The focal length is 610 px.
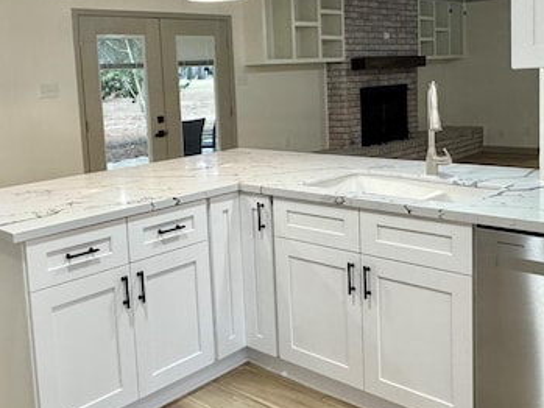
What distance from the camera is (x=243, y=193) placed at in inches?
108

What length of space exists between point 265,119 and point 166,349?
14.8 feet

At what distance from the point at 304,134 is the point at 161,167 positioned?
4.14 meters

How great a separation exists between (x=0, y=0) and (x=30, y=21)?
272 mm

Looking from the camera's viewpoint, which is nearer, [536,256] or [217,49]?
[536,256]

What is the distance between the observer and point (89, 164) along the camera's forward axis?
5255 millimetres

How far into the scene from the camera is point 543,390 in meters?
2.02

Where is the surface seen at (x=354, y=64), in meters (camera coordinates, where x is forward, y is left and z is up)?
(7.40, -1.02, 1.73)

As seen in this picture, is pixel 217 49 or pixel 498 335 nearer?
pixel 498 335

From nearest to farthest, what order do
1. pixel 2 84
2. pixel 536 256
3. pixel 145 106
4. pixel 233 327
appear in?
pixel 536 256
pixel 233 327
pixel 2 84
pixel 145 106

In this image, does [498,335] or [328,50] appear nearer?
[498,335]

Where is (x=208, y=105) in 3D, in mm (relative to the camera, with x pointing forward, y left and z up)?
(6205, 667, 1035)

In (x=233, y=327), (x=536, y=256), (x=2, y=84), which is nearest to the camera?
(x=536, y=256)

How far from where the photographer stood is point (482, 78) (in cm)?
945

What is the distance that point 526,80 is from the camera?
8921 mm

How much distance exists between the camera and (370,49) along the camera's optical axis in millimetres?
7722

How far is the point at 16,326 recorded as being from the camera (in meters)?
2.18

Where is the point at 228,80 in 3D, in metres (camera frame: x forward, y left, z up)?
(6.34, 0.47, 1.32)

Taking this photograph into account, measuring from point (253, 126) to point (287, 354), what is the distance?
13.8 ft

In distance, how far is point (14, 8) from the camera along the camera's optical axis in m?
4.56

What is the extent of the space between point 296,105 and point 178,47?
1812mm

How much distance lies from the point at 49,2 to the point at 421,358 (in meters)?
4.05

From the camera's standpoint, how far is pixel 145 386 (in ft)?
8.22
